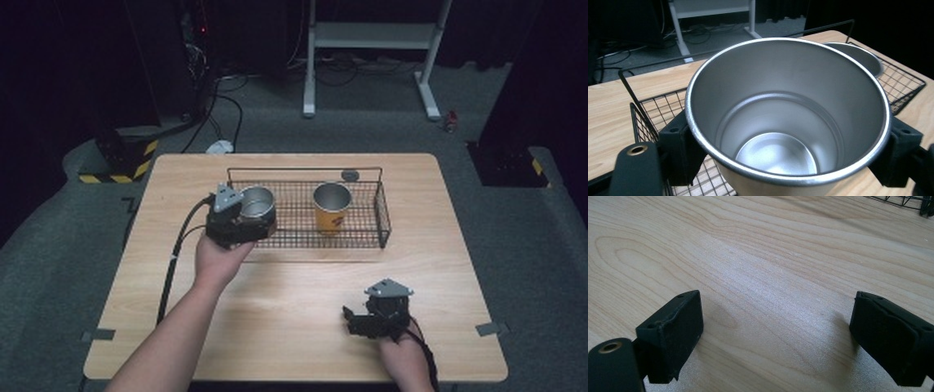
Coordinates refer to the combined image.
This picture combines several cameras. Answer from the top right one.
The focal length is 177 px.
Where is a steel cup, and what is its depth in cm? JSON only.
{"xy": [788, 119], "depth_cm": 11.6}
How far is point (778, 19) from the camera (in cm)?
218.8
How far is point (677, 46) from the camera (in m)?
1.640
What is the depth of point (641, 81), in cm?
33.6
